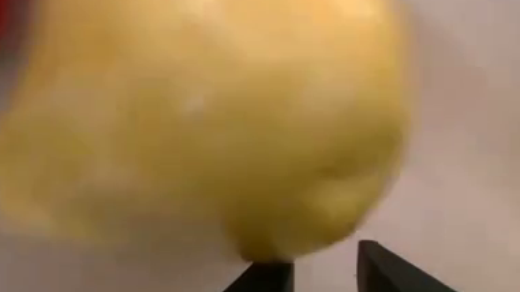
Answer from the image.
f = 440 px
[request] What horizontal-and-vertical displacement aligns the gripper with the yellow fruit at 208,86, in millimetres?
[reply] That's 24 mm to the left and 45 mm up.
